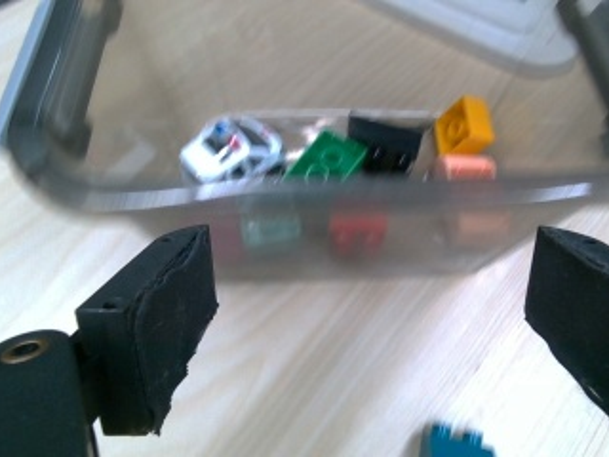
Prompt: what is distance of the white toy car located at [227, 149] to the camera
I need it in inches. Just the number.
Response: 9.5

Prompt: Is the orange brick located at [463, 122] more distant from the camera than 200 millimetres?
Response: yes

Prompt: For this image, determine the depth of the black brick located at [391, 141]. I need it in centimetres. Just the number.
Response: 25.2

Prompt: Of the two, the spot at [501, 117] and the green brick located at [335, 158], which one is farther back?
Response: spot at [501, 117]

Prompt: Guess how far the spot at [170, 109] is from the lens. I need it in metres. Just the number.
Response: 0.260

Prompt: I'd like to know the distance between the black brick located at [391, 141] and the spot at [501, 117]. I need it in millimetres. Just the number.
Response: 110

